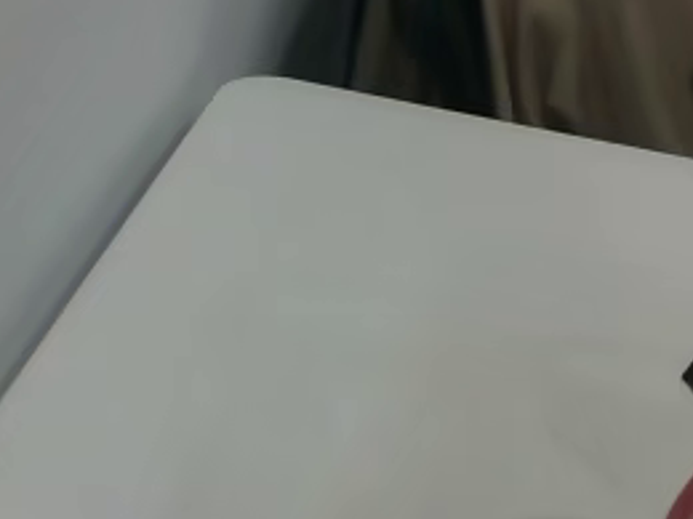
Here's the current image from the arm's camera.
<question>Which is nearer in depth, the spot at x=627, y=67 or the spot at x=91, y=99?
[A] the spot at x=91, y=99
[B] the spot at x=627, y=67</question>
<answer>A</answer>
<question>Using depth, how far is the spot at x=91, y=99 from the spot at x=627, y=67?
[A] 24.2 cm
[B] 14.0 cm
[C] 8.0 cm
[D] 42.0 cm</question>
<answer>D</answer>
<question>Estimate the real-world distance between the spot at x=558, y=219 and the spot at x=595, y=270.
[A] 4.6 cm
[B] 3.0 cm
[C] 2.0 cm
[D] 1.3 cm</question>
<answer>A</answer>
<question>how far between the spot at x=273, y=219 and the spot at x=454, y=278
[A] 35.3 cm
[B] 16.7 cm
[C] 7.9 cm
[D] 74.4 cm</question>
<answer>C</answer>
<question>Let me know whether the spot at x=137, y=35 is farther from the camera than 200 cm.
[A] No
[B] Yes</question>
<answer>A</answer>
